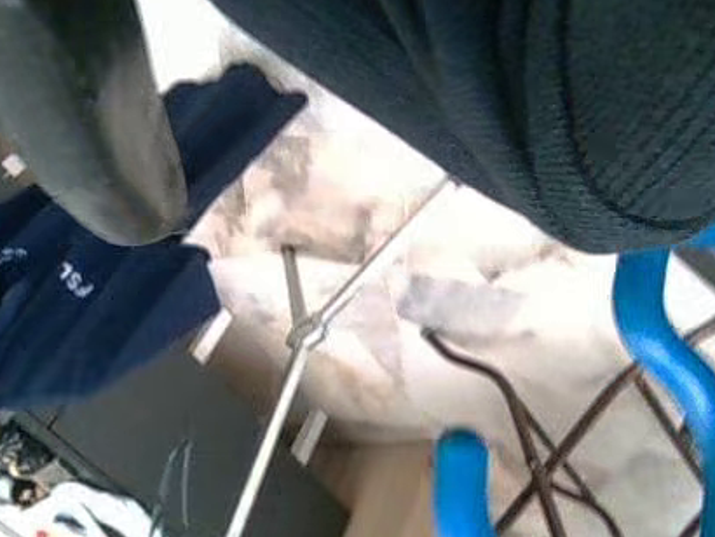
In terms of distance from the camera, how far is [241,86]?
3.513 feet

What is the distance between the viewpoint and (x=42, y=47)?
2.44 inches

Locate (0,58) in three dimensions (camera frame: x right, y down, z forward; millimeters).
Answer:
(-32, -19, 61)

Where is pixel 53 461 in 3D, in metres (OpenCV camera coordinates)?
(-0.546, 0.346, 1.218)

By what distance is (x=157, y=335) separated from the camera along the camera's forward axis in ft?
2.57

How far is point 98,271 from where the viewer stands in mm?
813

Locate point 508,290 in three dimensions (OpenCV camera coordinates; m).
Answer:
(0.260, 0.038, 1.239)

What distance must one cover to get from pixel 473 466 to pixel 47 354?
0.74 meters

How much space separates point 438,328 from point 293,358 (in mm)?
402

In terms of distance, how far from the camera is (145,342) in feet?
2.54

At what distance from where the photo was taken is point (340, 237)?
1301 millimetres

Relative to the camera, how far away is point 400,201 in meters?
1.19

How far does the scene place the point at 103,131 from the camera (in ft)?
0.22

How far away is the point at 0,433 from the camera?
4.028 ft
